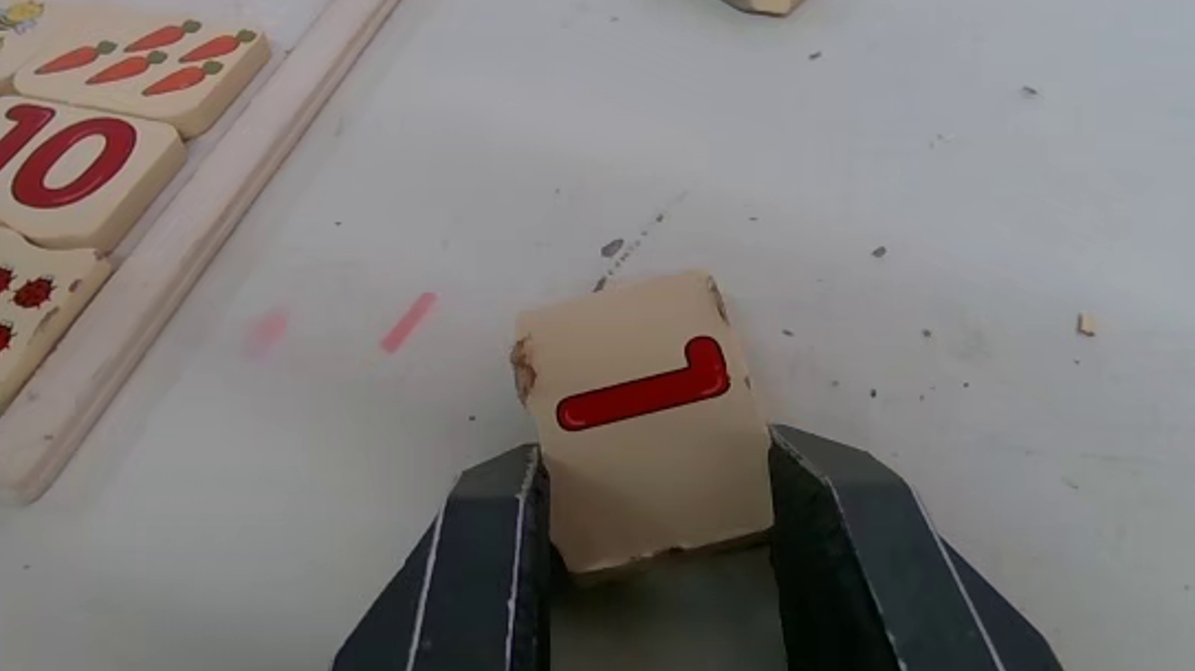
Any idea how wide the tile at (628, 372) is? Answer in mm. Approx. 25 mm
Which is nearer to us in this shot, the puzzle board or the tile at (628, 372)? The tile
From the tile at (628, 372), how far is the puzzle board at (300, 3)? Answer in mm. Approx. 112 mm
